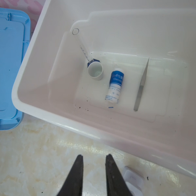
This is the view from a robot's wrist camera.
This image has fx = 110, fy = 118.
Operator: what's the side-to-side gap from the fingers to the white five-hole rack at pixel (132,176)
(Unit: cm) No need to be exact. Answer in JSON. Use signs: + is right.
Robot: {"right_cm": 9}
Operator: Which vertical adjustment, up or down in the camera picture, aims the jaws straight at the white five-hole rack at pixel (132,176)? Answer in JSON.
Robot: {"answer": "down"}
Operator: How far away along the pointing direction is the white five-hole rack at pixel (132,176) from the gripper fingertips (cm)? No need to be exact. Answer in JSON.
Robot: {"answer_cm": 8}
